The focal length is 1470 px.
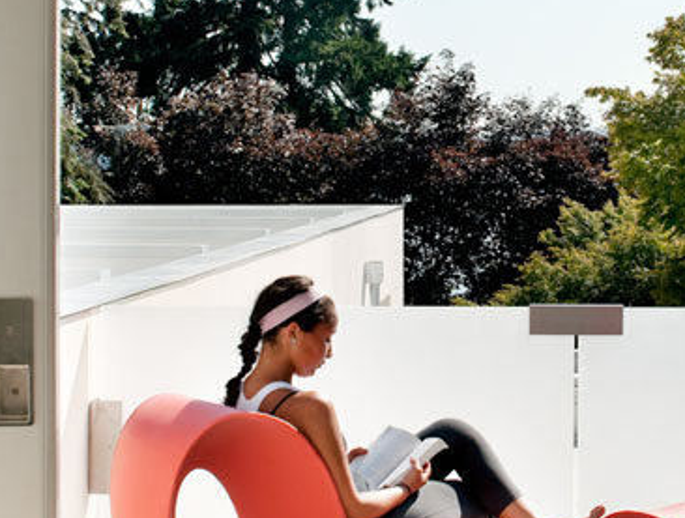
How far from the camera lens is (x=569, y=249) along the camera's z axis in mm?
4436

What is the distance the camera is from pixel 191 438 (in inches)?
124

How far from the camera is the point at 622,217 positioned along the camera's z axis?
14.3 ft

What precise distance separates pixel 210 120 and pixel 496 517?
1608mm

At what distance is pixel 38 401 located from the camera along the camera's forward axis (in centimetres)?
255

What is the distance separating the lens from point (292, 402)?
11.7 feet

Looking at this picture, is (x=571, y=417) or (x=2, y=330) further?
(x=571, y=417)

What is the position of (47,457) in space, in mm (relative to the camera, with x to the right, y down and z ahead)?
(-498, 338, 2559)

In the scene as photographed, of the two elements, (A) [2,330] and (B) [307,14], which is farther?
(B) [307,14]

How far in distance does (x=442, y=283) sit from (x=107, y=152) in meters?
1.15

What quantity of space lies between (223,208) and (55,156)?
2.25 m

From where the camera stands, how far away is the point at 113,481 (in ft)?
10.9

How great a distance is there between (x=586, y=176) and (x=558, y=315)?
1.47 ft

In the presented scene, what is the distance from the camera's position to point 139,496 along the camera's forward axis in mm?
3235

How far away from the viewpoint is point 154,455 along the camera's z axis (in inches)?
126

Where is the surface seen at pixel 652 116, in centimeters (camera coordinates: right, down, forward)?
(92, -43, 431)

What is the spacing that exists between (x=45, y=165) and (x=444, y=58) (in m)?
2.24

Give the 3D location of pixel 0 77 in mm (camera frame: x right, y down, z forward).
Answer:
(-574, -307, 2561)

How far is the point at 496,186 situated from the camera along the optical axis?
451 cm

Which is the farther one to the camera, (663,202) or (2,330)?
(663,202)

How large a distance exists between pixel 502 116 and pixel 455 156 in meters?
0.21
